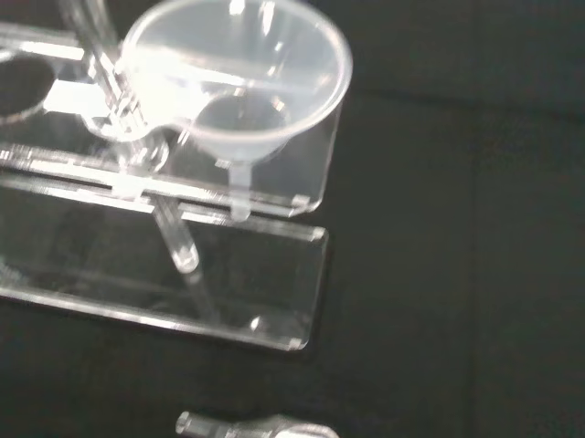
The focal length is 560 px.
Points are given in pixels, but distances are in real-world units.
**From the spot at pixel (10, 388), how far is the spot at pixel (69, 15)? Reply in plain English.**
I get 272mm.

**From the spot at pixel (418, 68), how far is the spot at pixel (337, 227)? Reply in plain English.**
I get 188mm.

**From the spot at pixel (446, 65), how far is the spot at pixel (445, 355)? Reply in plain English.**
I get 278mm.

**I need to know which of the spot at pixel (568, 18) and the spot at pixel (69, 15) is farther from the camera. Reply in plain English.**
The spot at pixel (568, 18) is the farther one.

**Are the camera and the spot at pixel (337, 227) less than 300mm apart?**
Nope

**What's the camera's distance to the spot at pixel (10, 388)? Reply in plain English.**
Maybe 375mm.

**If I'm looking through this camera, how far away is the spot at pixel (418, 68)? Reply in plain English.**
I'd say 522mm.

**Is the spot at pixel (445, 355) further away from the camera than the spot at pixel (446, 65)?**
Nope

